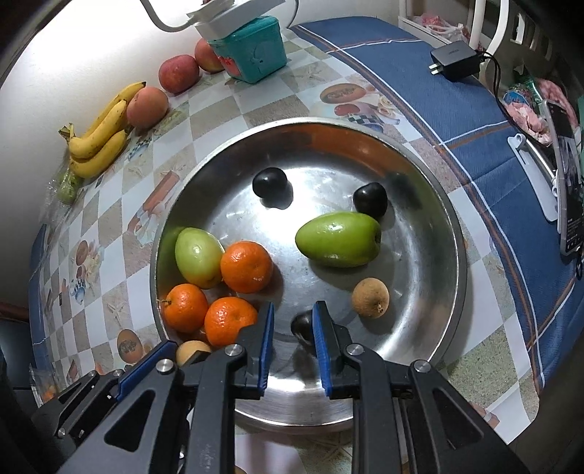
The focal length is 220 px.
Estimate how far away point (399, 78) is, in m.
0.194
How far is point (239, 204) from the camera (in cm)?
19.2
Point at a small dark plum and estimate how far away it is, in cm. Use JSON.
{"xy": [302, 325], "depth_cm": 13.6}
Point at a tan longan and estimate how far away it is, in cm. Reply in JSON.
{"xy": [371, 297], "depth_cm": 12.9}
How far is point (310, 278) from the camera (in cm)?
16.5
